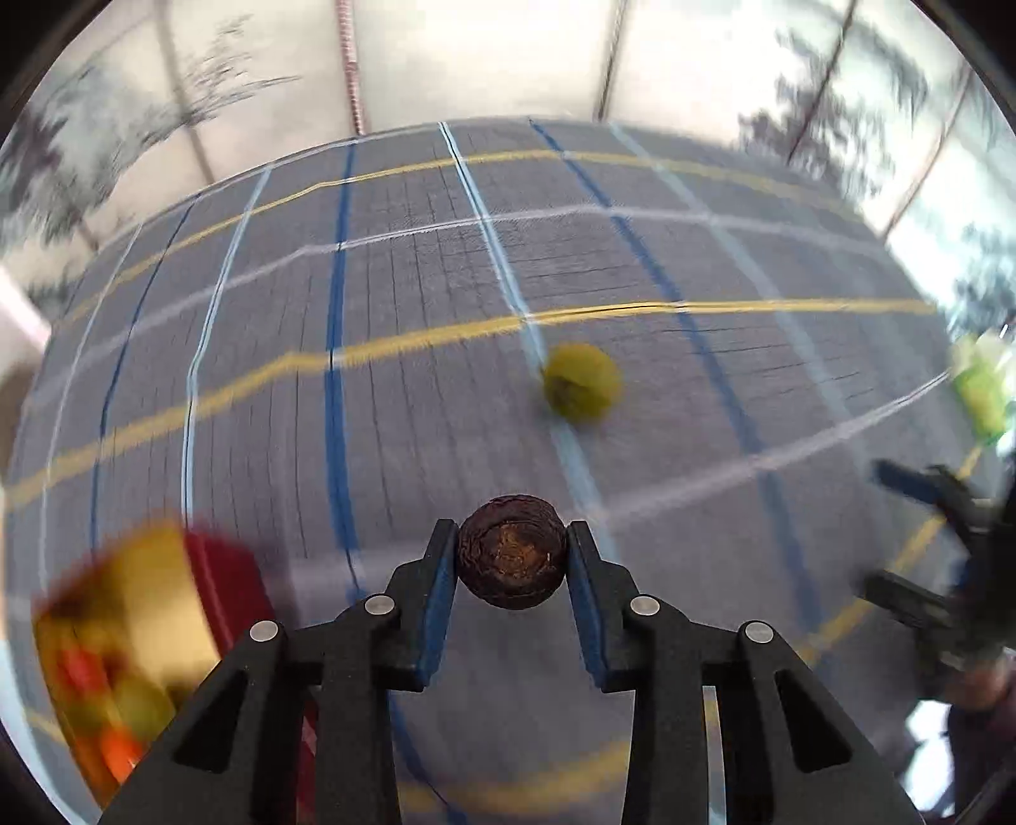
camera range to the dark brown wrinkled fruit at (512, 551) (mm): 105
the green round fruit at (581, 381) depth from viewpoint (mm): 160
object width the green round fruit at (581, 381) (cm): 3.5
